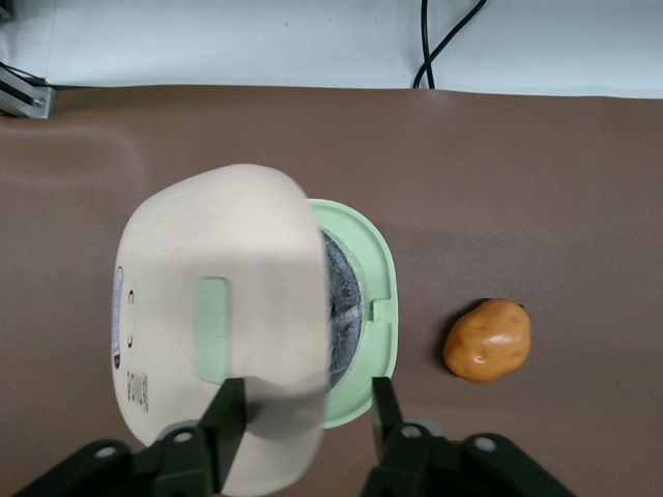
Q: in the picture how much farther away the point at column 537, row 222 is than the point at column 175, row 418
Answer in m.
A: 0.261 metres
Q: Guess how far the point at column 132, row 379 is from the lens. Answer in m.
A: 0.192 metres
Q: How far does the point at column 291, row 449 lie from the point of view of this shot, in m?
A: 0.148 metres
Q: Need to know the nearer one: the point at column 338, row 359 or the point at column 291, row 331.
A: The point at column 291, row 331
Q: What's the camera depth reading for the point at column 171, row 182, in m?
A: 0.467 metres
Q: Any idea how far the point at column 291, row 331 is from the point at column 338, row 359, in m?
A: 0.134 metres
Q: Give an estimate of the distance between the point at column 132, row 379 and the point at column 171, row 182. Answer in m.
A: 0.323 metres
